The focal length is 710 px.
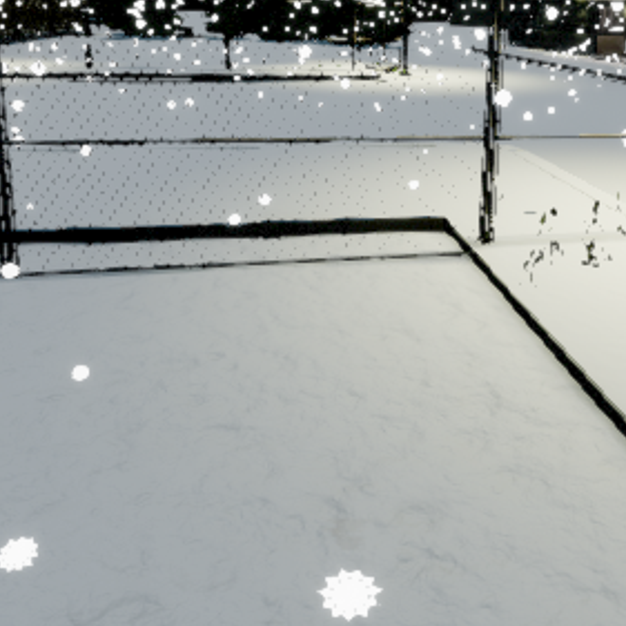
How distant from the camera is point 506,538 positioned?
4.15 meters

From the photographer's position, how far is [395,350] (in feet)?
20.4

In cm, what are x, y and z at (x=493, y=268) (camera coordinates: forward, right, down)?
(753, 195, -49)

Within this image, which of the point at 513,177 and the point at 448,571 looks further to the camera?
the point at 513,177

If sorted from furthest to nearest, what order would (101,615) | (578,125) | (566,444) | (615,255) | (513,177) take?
(578,125) > (513,177) > (615,255) > (566,444) > (101,615)

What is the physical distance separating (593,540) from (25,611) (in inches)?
113

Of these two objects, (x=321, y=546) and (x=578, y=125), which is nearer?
(x=321, y=546)

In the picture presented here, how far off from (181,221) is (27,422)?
4276 millimetres

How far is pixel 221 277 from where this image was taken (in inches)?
311

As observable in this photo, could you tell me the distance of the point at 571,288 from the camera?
22.8ft

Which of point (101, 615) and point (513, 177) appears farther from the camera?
point (513, 177)

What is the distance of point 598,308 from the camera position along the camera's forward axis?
651 centimetres

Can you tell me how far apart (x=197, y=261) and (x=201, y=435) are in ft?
11.5

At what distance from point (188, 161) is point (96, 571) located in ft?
30.9

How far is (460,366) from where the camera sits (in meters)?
5.92

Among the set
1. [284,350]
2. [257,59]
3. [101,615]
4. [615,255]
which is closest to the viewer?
[101,615]

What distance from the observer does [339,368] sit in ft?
19.5

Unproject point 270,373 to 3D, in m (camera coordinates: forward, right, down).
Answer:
(5.94, -0.30, 0.42)

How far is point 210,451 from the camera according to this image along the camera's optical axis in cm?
501

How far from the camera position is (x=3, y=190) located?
7.60 meters

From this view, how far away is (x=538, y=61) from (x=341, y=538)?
134 ft

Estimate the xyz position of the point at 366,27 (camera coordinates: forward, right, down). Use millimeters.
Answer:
(51764, 4037, -21954)

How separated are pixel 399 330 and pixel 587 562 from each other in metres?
2.94
